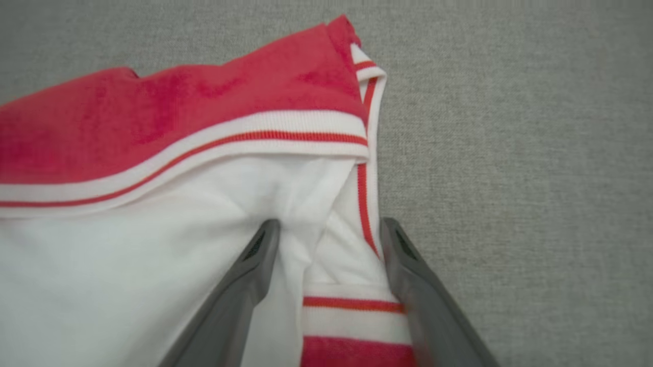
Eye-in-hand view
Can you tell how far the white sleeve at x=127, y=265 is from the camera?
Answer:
3.6 inches
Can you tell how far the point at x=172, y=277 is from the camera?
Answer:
3.6 inches
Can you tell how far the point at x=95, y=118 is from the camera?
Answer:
4.2 inches
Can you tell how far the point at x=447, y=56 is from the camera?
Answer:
4.7 inches
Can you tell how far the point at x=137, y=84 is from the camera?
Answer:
4.3 inches
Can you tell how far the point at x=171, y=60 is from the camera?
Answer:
4.9 inches
